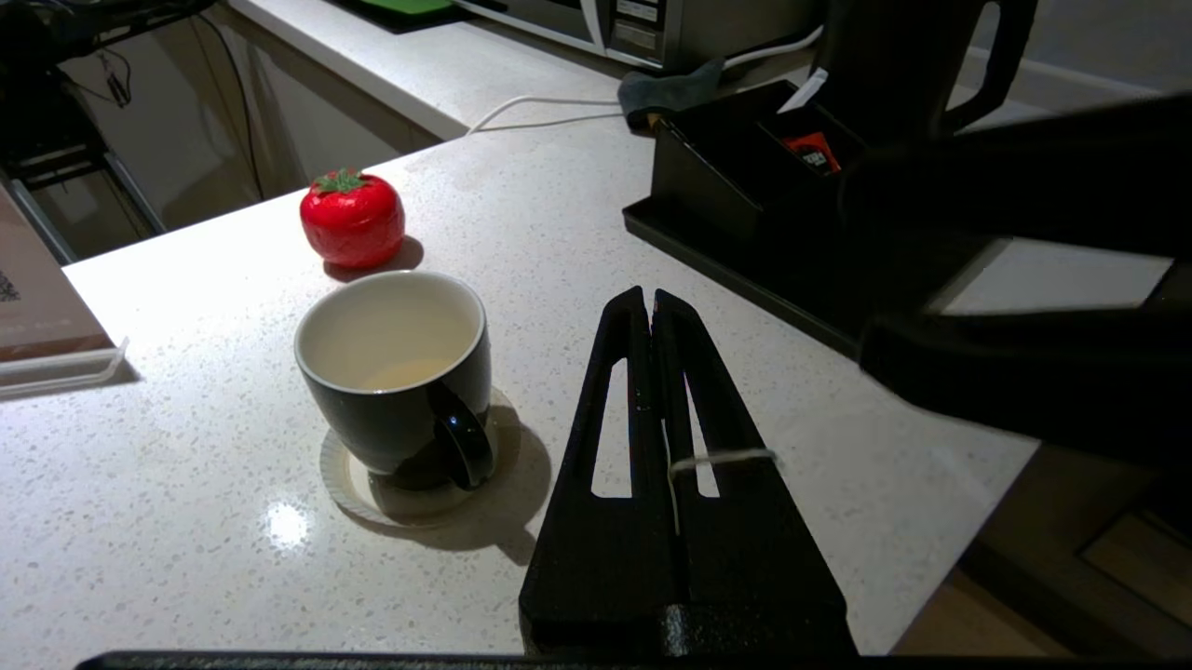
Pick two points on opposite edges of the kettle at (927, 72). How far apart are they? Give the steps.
Physical span: about 16.2 cm
Endpoints: (828, 72), (1015, 72)
Apparent span = 1015 - 828 = 187 px
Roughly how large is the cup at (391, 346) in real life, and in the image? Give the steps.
Physical span: about 11.8 cm
Endpoints: (388, 271), (399, 487)
Apparent span = sqrt((399 - 388)^2 + (487 - 271)^2) = 216 px
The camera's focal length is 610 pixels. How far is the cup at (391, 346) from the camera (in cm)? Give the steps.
Depth = focal length * physical span / apparent span = 610 * 11.8 / 216 = 33.3 cm
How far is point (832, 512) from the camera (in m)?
0.33
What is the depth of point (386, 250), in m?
0.48
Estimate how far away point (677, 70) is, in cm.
71.5
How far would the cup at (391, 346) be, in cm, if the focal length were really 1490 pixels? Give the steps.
Depth = focal length * physical span / apparent span = 1490 * 11.8 / 216 = 81.4 cm
